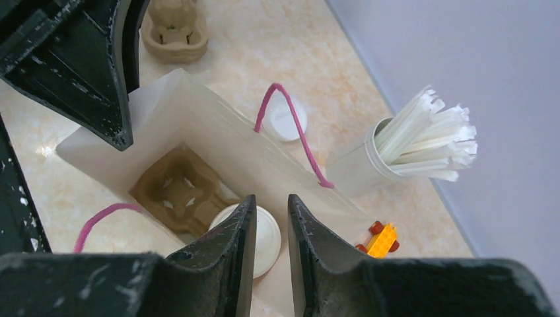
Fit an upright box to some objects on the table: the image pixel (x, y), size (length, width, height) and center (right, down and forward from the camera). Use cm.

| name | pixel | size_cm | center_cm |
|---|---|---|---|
| white cup | [356, 168] | [9.8, 4.8, 14.0] | [13.7, 1.7, 51.7] |

